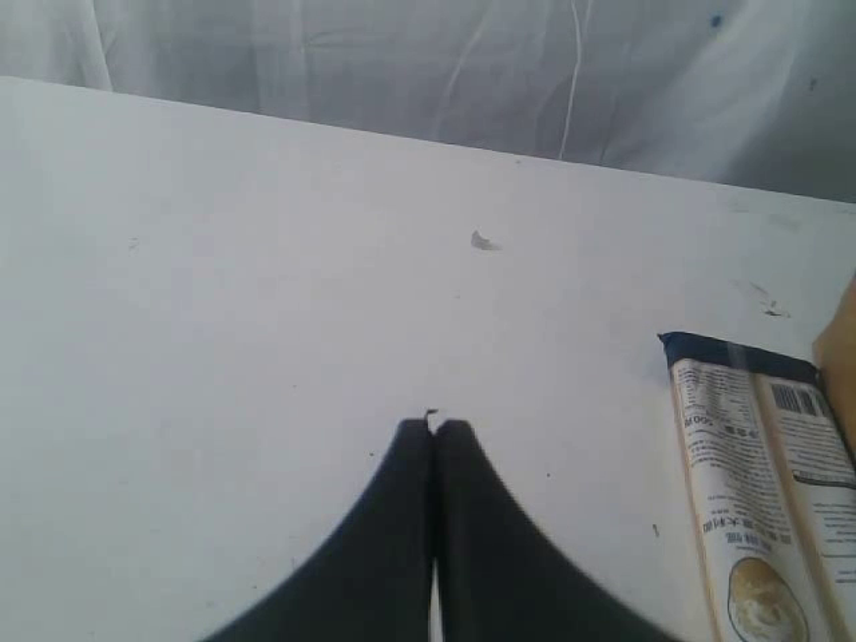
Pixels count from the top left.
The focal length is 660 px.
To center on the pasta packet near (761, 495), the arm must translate right.
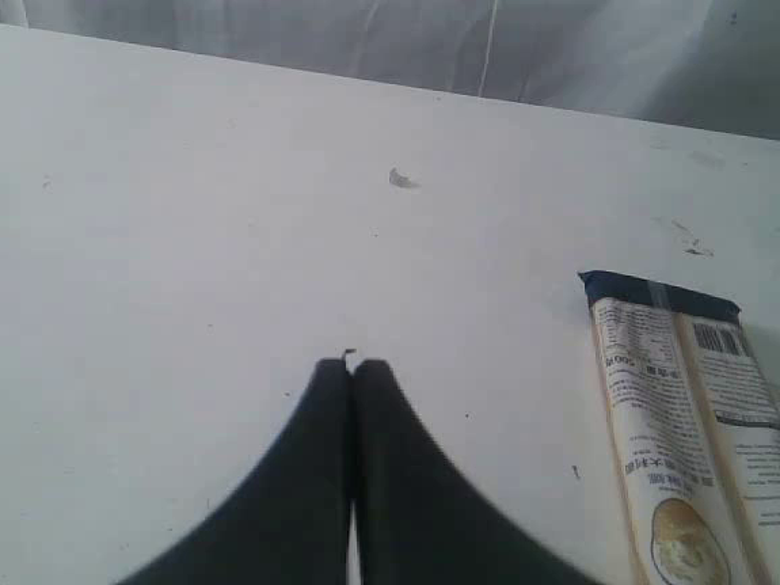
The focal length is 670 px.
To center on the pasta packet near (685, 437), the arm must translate right.
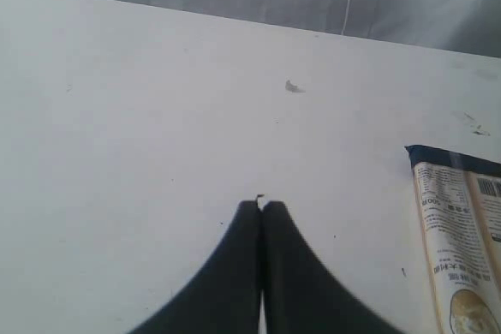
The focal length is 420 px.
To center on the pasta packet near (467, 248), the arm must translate right.
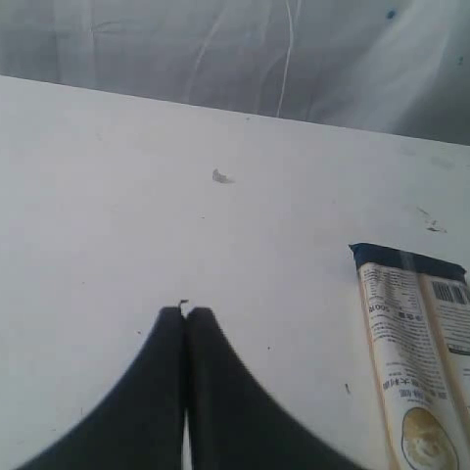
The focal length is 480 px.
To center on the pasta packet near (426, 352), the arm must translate right.
